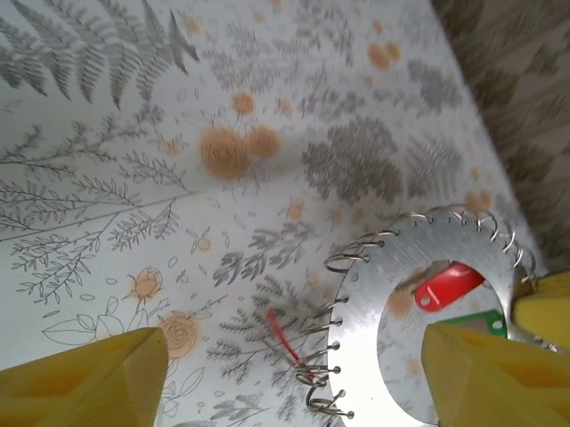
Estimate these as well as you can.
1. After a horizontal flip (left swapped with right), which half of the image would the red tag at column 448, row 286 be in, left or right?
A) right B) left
B
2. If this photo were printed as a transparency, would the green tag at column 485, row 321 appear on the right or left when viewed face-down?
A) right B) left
B
